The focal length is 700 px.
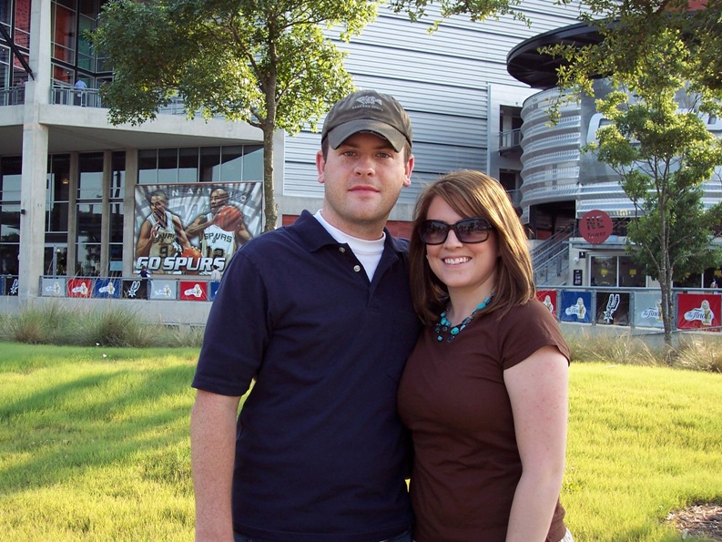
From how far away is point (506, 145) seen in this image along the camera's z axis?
42.0 m

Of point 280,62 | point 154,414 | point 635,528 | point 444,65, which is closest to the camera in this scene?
point 635,528

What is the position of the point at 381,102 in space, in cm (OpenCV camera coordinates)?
(7, -60, 247)

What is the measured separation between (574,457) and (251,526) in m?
4.16

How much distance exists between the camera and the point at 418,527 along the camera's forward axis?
91.4 inches

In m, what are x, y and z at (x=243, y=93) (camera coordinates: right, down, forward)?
(-2.16, -3.26, 12.83)

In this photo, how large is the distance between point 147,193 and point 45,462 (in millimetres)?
31269

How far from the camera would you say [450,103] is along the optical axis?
1604 inches

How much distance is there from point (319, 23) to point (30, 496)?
9826 mm

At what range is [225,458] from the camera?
214 cm

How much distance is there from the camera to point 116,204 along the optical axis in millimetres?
36244

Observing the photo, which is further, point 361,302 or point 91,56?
point 91,56

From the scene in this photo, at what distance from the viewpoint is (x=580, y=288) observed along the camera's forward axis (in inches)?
686

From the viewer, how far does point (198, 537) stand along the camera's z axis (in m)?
2.10

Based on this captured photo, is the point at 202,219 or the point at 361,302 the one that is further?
the point at 202,219

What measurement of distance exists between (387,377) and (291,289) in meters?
0.44

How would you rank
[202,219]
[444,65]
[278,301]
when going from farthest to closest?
[444,65] → [202,219] → [278,301]

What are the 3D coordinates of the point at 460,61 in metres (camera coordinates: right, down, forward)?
(5.85, -12.34, 41.14)

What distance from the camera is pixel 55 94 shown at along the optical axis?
32.1 meters

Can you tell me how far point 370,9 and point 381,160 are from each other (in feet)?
34.4

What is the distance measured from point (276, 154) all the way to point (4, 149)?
15.0 meters

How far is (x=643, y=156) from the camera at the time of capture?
1661cm

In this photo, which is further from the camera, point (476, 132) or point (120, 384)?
point (476, 132)
